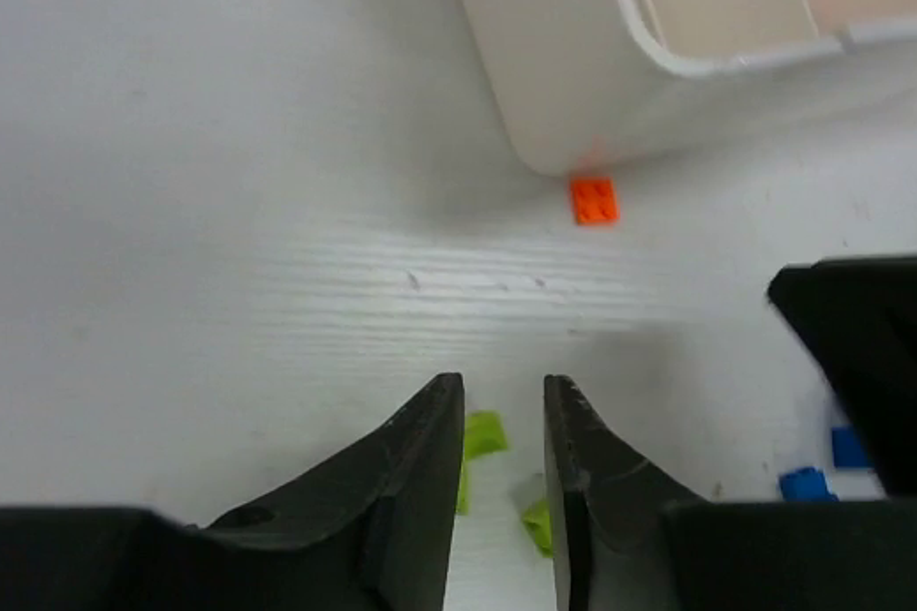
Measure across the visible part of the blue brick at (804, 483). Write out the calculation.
Actual span ≈ 1.7 cm
Edge pixels: (780, 483), (826, 483)
Span in pixels = 826 - 780 = 46 px
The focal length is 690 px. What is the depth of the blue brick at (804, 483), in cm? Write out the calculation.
Distance = focal length × actual span / span in pixels = 690 × 1.7 / 46 = 25.5 cm
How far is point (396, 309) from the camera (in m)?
0.212
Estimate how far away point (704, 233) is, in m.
0.267
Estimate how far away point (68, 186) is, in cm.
18.1
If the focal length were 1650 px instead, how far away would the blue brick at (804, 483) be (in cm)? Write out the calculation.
Distance = focal length × actual span / span in pixels = 1650 × 1.7 / 46 = 61.0 cm
